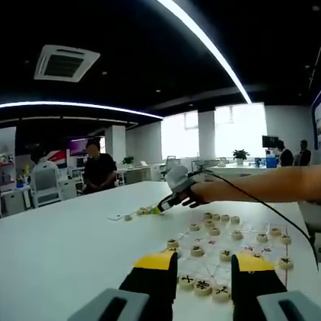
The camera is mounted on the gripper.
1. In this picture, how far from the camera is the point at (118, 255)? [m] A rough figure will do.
approximately 0.30m
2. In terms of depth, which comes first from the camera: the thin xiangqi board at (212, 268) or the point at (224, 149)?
the thin xiangqi board at (212, 268)
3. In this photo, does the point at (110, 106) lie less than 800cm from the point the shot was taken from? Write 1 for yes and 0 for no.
1
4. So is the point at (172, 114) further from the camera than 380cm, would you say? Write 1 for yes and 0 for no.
1
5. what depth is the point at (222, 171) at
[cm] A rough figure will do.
approximately 235cm
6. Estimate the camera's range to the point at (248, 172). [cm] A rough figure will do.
approximately 204cm
